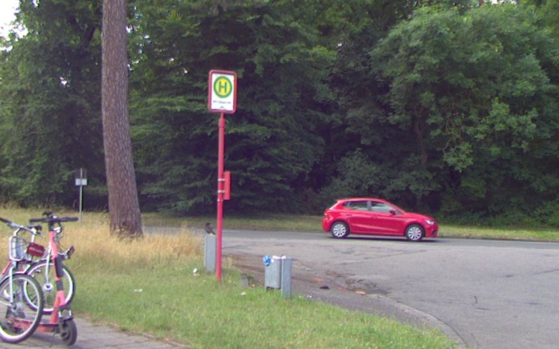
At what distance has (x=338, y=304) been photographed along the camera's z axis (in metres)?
9.77

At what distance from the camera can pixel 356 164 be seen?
39.9 m

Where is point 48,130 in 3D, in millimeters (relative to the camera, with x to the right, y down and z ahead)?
(-11723, -2175, 34911)

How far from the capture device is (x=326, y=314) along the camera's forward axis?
29.2 feet

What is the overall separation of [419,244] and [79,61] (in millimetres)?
20354

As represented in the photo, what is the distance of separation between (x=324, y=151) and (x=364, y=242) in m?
21.0

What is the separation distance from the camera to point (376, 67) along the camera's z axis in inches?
1575

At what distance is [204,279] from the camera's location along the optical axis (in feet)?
36.6

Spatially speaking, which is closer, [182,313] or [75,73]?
[182,313]

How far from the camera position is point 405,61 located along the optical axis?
123ft

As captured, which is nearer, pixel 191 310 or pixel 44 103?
pixel 191 310

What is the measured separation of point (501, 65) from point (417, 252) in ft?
64.8

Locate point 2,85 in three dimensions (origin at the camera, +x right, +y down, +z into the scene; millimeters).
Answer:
(-14025, -4396, 34664)

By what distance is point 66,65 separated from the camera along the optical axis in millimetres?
35321

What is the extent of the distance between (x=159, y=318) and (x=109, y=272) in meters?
4.81

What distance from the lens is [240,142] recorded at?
106 feet

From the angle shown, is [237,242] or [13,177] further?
[13,177]

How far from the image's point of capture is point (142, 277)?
11640mm

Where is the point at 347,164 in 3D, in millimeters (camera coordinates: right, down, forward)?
(3655, -515, 40658)

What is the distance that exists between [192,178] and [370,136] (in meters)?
11.0

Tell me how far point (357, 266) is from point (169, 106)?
1539 cm

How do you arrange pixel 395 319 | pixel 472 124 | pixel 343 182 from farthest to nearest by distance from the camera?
pixel 343 182 → pixel 472 124 → pixel 395 319

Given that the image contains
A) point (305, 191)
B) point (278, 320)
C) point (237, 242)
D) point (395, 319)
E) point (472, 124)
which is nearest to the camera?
point (278, 320)
